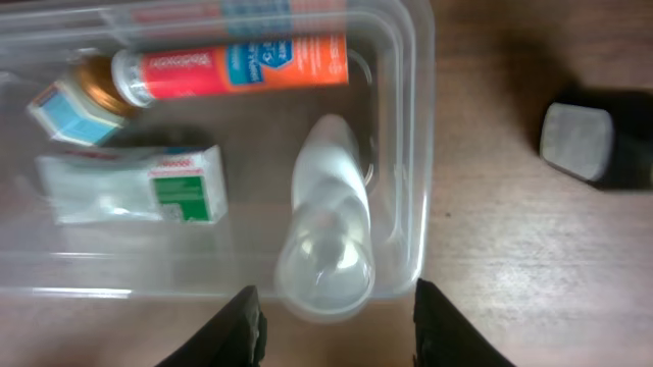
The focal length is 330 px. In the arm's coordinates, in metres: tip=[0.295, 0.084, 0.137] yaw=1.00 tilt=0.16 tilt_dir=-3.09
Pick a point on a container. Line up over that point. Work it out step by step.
Container: at (120, 260)
Going straight down, the gripper lands at: (343, 168)
Offset right in the picture ≈ -0.192 m
Offset up in the picture ≈ -0.090 m
Picture right, in the arm's axes = (cos(yaw), sin(yaw)) = (cos(1.00), sin(1.00)) = (0.540, 0.841)
Picture up, in the arm's axes = (-sin(yaw), cos(yaw)) = (-0.841, 0.540)
Move = offset right × picture right + offset up × picture up = -0.192 × (0.540, 0.841) + (-0.090) × (-0.841, 0.540) = (-0.028, -0.210) m
New position = tip + move = (0.295, 0.084) + (-0.028, -0.210) = (0.267, -0.126) m
Distance to move = √((-0.028)² + (-0.210)²) = 0.212 m
Lined up before the move (within 0.02 m)? 0.212 ≥ 0.02, so no
